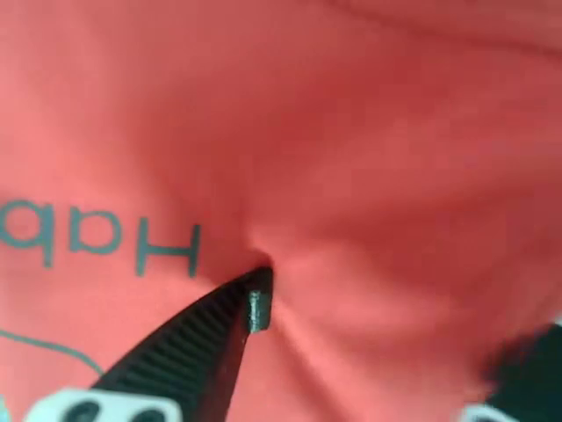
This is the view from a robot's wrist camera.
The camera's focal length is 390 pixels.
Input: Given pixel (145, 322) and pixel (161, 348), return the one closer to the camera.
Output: pixel (161, 348)
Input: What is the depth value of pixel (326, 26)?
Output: around 10.2 cm
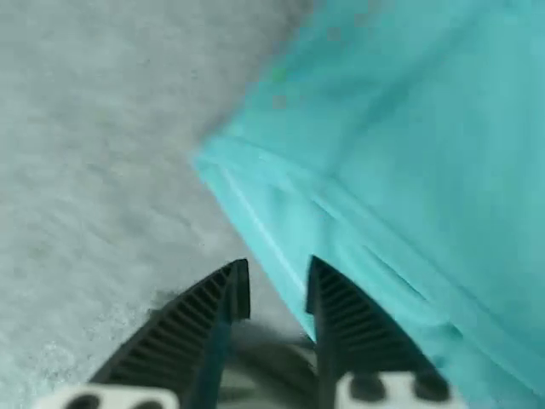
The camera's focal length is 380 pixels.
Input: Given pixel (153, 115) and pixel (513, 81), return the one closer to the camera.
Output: pixel (513, 81)
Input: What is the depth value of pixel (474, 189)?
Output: around 21.2 cm
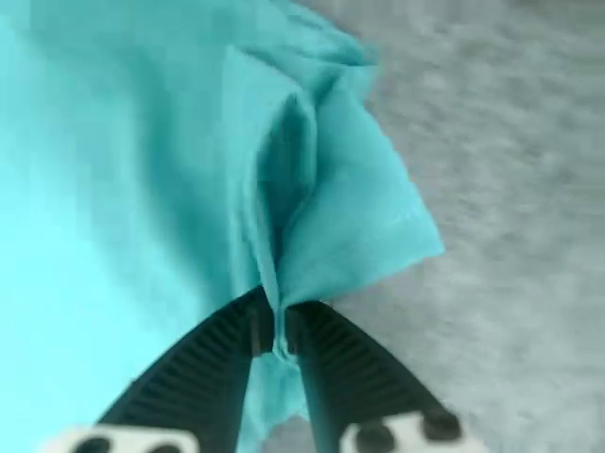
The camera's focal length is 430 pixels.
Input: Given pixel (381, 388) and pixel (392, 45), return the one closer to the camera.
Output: pixel (381, 388)
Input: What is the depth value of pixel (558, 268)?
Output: around 14.5 cm
